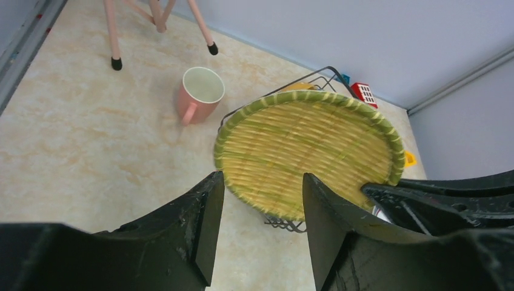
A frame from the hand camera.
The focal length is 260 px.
How far should the hand move laterally to line up with the pink mug at pixel (202,87)? In inches, please. Roughly is fine. Answer in JSON. Use signs: + is left.
=> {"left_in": 5}
By how much should the gripper move forward to bring its tips level with the pink mug at pixel (202,87)? In inches, please. Roughly is fine. Answer in JSON.
=> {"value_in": 14}
